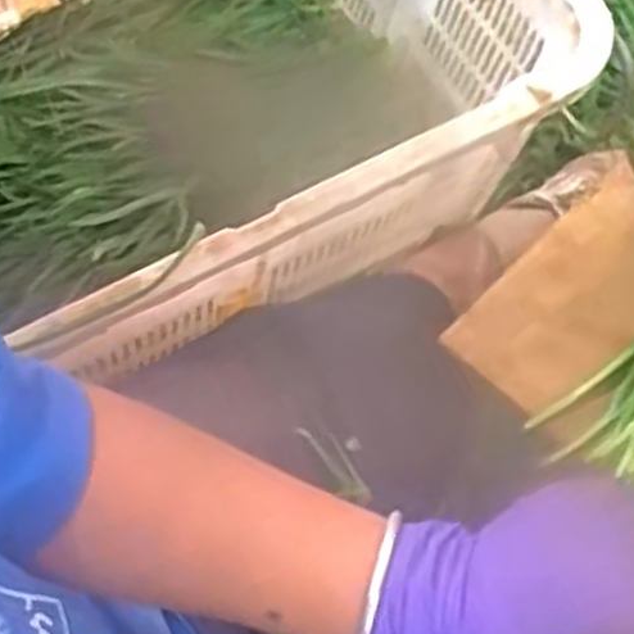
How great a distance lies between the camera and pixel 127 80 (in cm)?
97.3

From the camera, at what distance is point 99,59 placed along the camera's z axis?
0.977 meters

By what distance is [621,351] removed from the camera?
747 mm

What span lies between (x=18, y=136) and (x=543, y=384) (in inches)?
20.52

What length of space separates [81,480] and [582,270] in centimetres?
53.5

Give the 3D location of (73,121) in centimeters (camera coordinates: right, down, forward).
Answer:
(-23.4, -18.8, 92.6)

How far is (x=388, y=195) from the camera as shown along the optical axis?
0.766m

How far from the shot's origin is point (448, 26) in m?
0.969

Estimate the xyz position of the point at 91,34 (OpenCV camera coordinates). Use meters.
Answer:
(-0.232, -0.291, 0.993)

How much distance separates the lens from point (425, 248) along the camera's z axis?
94.2 cm

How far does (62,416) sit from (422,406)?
54.7 cm

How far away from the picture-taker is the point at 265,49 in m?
1.051

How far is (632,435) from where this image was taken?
0.691 m

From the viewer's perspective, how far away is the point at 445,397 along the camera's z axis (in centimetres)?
87.9

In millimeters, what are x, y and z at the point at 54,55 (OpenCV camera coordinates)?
(-264, -263, 968)
